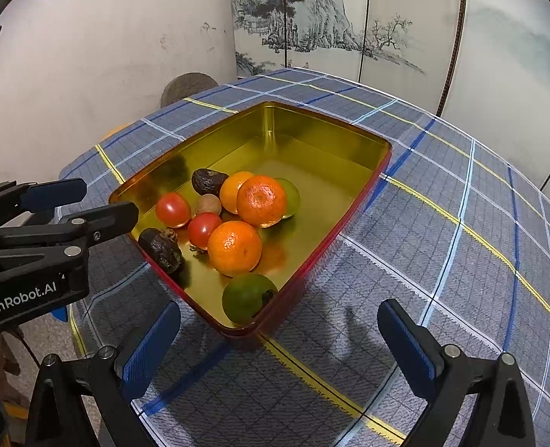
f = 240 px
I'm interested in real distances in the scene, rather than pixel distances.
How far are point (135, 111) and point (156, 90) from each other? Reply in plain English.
About 196 mm, straight-line.
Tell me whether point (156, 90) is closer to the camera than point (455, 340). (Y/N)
N.
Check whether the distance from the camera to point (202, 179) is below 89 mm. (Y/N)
N.
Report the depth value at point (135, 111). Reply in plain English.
I'd estimate 1232 mm.
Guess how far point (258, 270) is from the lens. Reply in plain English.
Roughly 183 mm from the viewpoint.
